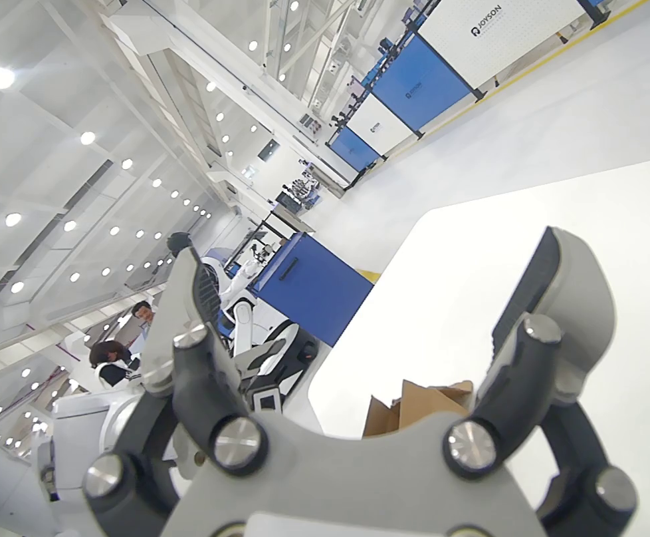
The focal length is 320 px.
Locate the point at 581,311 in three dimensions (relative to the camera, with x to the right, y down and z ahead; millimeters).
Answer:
(61, 10, 71)

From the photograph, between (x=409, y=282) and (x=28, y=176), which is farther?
(x=28, y=176)

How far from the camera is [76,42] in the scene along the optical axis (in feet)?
10.543

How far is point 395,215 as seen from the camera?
349.7cm

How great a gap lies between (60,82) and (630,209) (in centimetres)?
504.5

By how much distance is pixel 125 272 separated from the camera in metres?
6.699

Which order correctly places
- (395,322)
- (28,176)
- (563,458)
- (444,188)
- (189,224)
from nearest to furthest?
(563,458), (395,322), (444,188), (28,176), (189,224)

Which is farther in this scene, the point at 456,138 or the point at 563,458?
the point at 456,138

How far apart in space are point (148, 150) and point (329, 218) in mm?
3603

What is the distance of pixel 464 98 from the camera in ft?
13.152

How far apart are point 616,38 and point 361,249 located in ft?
9.437

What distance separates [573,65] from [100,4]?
4.356 m

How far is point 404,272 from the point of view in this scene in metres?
0.801

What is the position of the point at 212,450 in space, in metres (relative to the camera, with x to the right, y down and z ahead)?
(-0.021, 0.035, 0.068)

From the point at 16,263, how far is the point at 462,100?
7.295 metres

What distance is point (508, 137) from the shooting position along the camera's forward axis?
239.3 centimetres

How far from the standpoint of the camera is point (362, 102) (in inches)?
205.00

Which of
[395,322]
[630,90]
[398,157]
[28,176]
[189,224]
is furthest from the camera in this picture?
[189,224]

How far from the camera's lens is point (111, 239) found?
255.61 inches

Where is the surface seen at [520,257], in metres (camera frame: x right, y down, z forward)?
(0.321, -0.017, 0.491)

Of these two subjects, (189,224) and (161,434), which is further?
(189,224)

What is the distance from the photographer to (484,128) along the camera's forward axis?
2.965 metres

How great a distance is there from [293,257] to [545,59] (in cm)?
329.1
